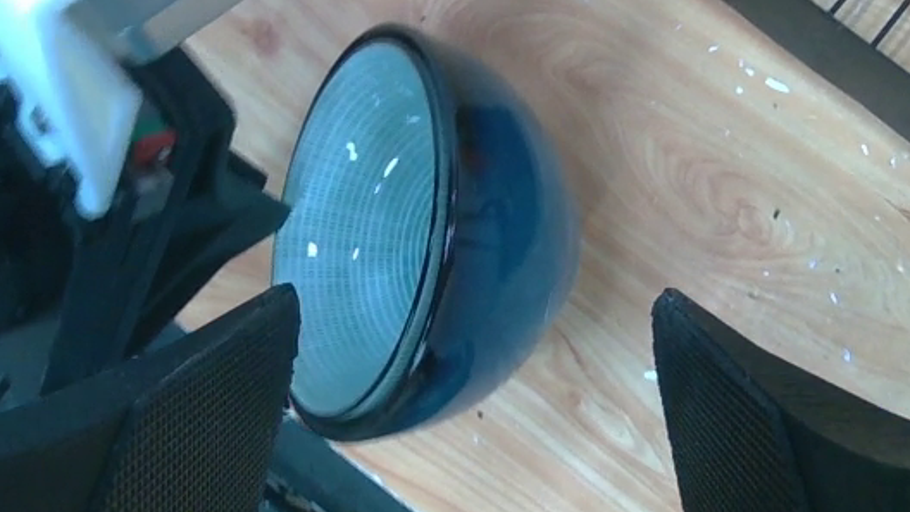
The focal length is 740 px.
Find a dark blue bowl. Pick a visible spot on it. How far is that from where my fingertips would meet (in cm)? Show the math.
Where the fingertips would meet: pixel (473, 304), depth ~ 14.9 cm
Dark blue bowl: pixel (457, 226), depth ~ 18.2 cm
Ahead = object depth - fingertip depth = 18.2 - 14.9 = 3.3 cm
Right of the fingertips ~ -0.5 cm
Down from the fingertips ~ -1.4 cm
Distance = sqrt(ahead**2 + right**2 + down**2) = sqrt(3.3**2 + (-0.5)**2 + (-1.4)**2) = 3.6 cm
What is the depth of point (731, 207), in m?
0.271
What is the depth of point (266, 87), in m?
0.296
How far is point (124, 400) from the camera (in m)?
0.089
